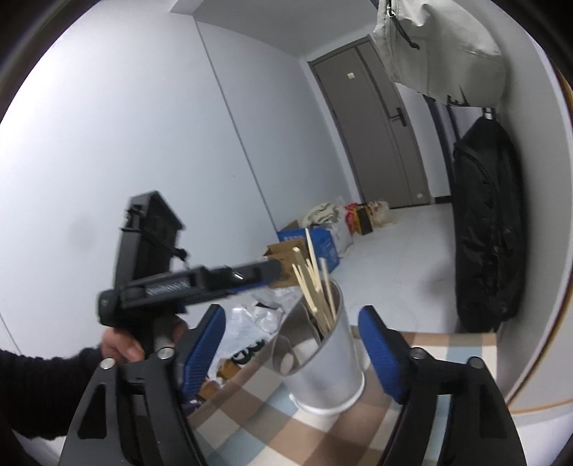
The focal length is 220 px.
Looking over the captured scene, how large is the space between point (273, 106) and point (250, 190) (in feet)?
2.71

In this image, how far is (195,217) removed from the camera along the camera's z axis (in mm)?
1045

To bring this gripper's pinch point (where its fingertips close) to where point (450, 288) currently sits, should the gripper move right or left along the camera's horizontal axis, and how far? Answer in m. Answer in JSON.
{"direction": "right", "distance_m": 0.805}

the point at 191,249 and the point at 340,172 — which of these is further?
the point at 340,172

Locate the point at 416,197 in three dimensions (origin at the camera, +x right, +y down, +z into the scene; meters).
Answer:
(1.296, -0.542, 2.008)

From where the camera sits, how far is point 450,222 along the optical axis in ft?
4.93

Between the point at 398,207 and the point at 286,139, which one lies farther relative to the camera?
the point at 398,207

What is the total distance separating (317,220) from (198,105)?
3.550 feet

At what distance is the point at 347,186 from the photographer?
2.35 meters

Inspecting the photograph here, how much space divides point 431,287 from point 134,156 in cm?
162.9

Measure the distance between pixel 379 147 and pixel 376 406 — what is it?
2311 mm

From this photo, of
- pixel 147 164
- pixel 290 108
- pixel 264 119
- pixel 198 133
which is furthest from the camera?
pixel 290 108

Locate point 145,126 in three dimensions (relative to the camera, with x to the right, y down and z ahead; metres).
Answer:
(-0.750, -0.626, 0.811)

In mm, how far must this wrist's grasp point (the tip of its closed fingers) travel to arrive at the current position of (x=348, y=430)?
247

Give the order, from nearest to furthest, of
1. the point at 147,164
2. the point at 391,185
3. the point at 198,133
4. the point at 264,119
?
the point at 147,164 < the point at 198,133 < the point at 264,119 < the point at 391,185

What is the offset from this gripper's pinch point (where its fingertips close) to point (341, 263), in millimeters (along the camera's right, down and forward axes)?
(350, 66, 1453)

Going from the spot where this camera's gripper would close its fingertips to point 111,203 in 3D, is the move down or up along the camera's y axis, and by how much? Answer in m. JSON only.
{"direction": "up", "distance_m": 0.240}

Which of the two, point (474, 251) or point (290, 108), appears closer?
point (474, 251)

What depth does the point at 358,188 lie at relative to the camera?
2365mm

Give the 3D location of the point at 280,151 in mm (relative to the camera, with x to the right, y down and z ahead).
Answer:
(-91, -744, 1574)

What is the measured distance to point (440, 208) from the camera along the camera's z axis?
1.84 m

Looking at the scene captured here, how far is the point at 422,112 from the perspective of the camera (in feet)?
5.01

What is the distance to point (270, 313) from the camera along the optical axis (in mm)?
1128

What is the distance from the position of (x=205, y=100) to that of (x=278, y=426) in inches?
60.80

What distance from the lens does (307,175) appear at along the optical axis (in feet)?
5.88

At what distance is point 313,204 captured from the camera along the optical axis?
1.82 meters

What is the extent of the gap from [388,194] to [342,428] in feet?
7.73
